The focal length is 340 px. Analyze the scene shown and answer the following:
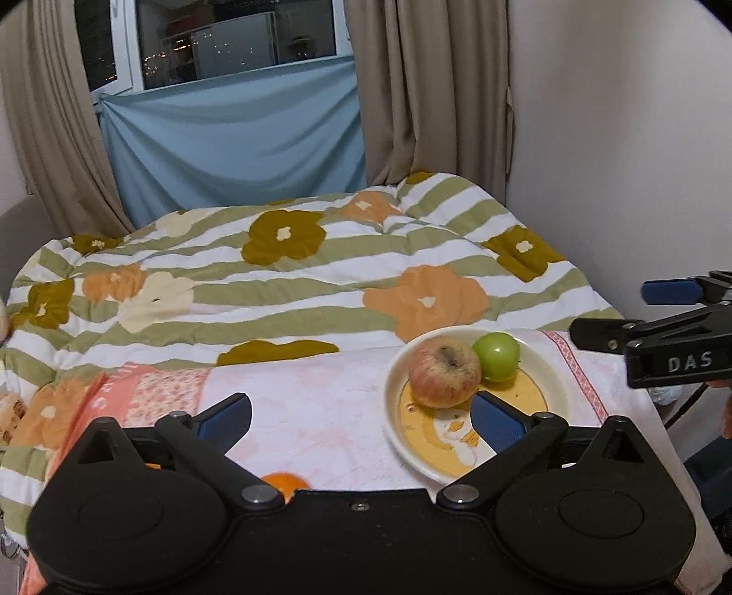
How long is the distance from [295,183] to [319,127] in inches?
10.95

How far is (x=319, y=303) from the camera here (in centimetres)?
76.3

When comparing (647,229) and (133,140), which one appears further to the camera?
(133,140)

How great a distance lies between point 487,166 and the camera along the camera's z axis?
1320mm

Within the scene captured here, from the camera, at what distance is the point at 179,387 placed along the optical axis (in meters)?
0.380

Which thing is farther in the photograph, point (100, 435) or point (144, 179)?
point (144, 179)

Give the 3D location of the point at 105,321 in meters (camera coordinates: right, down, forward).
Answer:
(-0.725, 0.008, 0.773)

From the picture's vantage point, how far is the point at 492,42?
37.23 inches

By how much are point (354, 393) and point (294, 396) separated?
0.067 meters

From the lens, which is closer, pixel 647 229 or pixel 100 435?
pixel 100 435

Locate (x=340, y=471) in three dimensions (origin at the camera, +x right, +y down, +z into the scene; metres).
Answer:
(-0.019, 0.142, 0.297)

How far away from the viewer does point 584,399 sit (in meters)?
0.329

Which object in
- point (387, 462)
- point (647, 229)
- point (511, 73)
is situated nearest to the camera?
point (387, 462)

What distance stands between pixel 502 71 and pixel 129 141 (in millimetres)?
1605

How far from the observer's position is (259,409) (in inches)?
13.95

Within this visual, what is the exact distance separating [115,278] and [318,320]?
70.0 cm

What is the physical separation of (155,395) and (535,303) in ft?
2.474

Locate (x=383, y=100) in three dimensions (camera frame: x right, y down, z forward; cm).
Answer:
(8.1, -78.6, 104.8)

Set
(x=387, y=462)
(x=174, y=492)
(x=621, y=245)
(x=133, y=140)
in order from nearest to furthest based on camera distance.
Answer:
(x=174, y=492), (x=387, y=462), (x=621, y=245), (x=133, y=140)

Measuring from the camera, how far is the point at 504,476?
0.219 feet

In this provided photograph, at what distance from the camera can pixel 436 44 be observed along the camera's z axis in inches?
35.75

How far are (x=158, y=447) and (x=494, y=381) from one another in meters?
0.343

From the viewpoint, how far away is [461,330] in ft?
1.262
